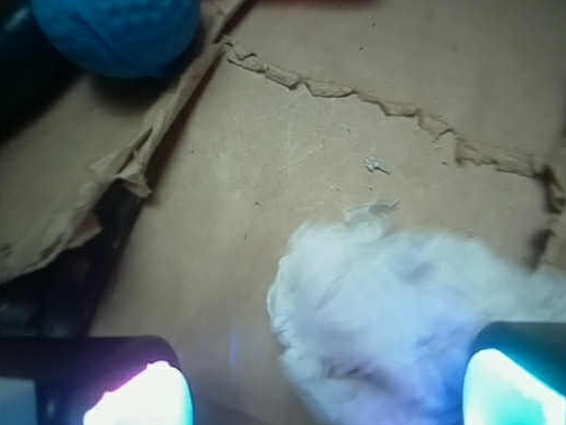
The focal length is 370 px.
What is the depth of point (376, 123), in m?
0.100
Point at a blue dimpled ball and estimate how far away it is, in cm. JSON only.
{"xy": [121, 19], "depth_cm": 7.4}
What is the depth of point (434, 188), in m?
0.096
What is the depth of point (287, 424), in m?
0.087
